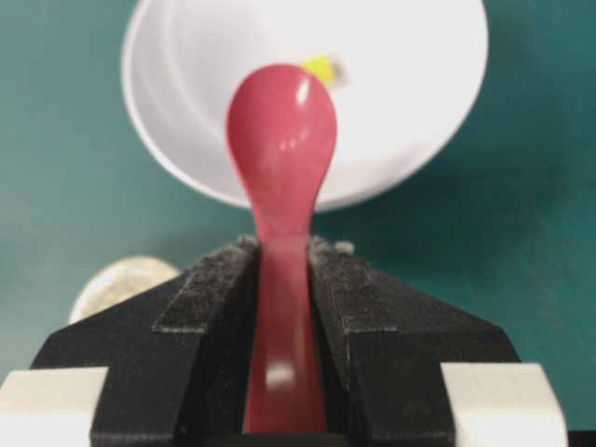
Operator: I'm wondering how far the spot at pixel (108, 82) is from the spot at pixel (185, 262). (Unit: cm) Just the number.
Robot: 12.2
Operator: Of the spot at pixel (108, 82) and the spot at pixel (425, 262), which sits deeper in the scene?
Robot: spot at pixel (108, 82)
Operator: Is the separation between the spot at pixel (561, 177) and the camera under 10 cm? Yes or no?
Robot: No.
Operator: Work out how far the spot at pixel (430, 274) is from the camera's viewpoint. (Unit: cm) Just the number.
Robot: 28.8
Operator: depth from camera for the spot at pixel (224, 24)
(Unit: cm) Just the number.
Robot: 31.0
Operator: What's the distance from my viewpoint to the spot at pixel (544, 21)? (Unit: cm) Just the number.
Robot: 32.9
Operator: depth from camera for the spot at pixel (185, 262)
(Unit: cm) Just the number.
Robot: 30.5
